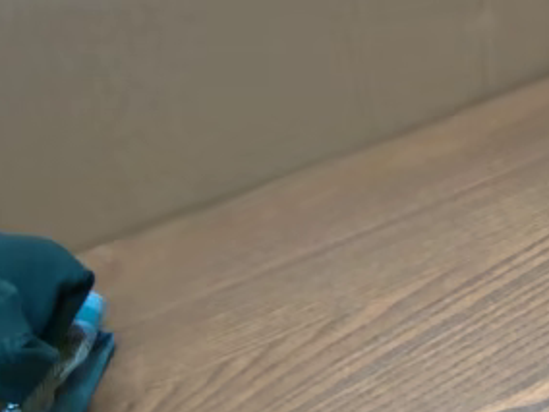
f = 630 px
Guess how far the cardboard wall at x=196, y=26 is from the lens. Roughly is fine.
~558 millimeters.
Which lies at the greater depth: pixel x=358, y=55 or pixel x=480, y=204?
Pixel x=358, y=55.
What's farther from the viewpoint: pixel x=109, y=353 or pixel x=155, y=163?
Pixel x=155, y=163.
